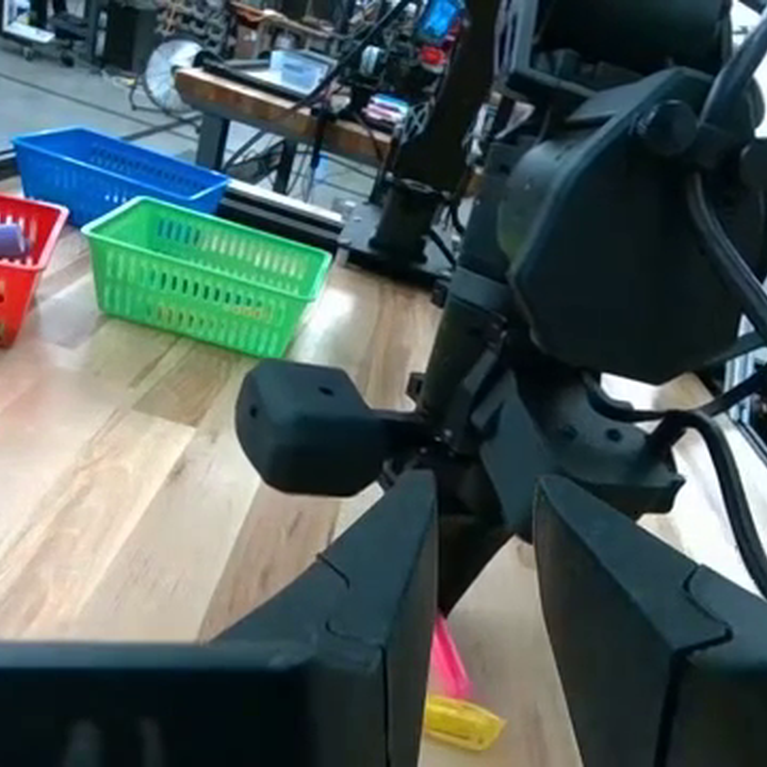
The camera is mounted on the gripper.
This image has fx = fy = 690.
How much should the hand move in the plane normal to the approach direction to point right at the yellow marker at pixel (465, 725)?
right: 0.001 m; down: 0.157 m

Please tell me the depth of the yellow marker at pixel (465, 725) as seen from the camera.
0.267 m

